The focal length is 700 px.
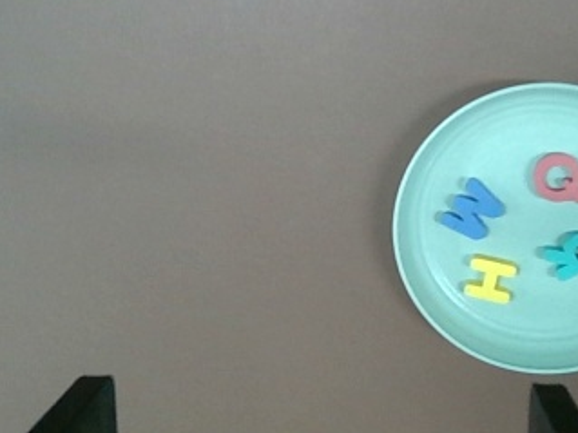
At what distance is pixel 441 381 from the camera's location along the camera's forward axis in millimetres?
527

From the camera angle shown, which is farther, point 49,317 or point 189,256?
point 49,317

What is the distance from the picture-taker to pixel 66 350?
1.986 feet

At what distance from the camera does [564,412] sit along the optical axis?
0.132 metres

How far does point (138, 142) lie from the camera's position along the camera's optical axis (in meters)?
0.535

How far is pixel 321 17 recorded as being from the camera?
47.3cm

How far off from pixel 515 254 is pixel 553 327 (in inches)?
2.31

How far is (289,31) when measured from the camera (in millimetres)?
482

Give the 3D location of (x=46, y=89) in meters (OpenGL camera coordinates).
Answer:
(-0.181, 0.096, -0.542)

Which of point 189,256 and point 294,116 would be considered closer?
point 294,116

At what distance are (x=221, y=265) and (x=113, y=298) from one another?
3.83 inches

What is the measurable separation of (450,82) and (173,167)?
0.214 meters

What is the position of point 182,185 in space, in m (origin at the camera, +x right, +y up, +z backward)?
(-0.078, 0.024, -0.536)

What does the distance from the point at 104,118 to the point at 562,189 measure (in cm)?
33.5

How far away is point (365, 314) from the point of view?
52.7cm

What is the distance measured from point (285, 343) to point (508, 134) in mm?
232

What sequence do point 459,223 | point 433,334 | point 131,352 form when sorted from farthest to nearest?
1. point 131,352
2. point 433,334
3. point 459,223

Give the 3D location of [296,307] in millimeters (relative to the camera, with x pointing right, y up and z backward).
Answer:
(7, -67, -541)

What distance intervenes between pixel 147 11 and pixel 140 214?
152mm

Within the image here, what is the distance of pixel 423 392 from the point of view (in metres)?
0.533

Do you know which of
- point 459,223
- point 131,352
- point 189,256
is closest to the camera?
point 459,223

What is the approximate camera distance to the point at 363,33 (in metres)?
0.469

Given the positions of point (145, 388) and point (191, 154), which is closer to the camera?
point (191, 154)
